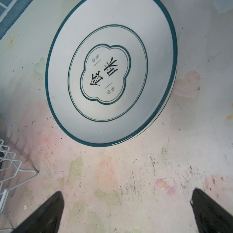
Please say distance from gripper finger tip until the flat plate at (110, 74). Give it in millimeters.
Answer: Around 156 mm, I'd say.
